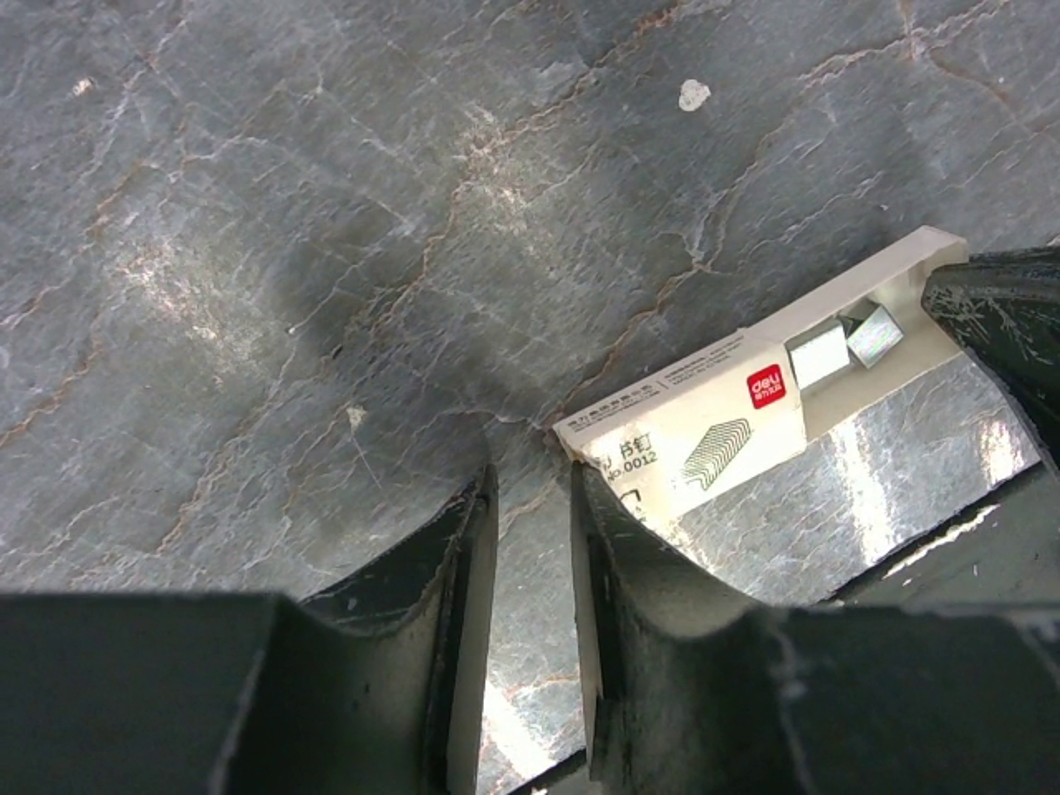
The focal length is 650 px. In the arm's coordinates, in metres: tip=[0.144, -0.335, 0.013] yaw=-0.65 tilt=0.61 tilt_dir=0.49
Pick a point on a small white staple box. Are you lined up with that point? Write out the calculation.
Small white staple box: pixel (722, 414)
Spot straight below the gripper: (524, 474)
Gap right in the image ≈ 0.041 m
Gap up in the image ≈ 0.016 m
Image right, in the arm's axes = (cos(yaw), sin(yaw)) = (cos(-0.65), sin(-0.65)) = (0.796, -0.605)
Image up, in the arm's axes = (-sin(yaw), cos(yaw)) = (0.605, 0.796)
Move = gap right * image right + gap up * image up = 0.041 * (0.796, -0.605) + 0.016 * (0.605, 0.796) = (0.042, -0.012) m
Goal = tip + move = (0.144, -0.335) + (0.042, -0.012) = (0.186, -0.347) m
Distance to move = sqrt(0.042^2 + (-0.012)^2) = 0.044 m
Lined up (within 0.02 m)? 0.044 >= 0.02, so no
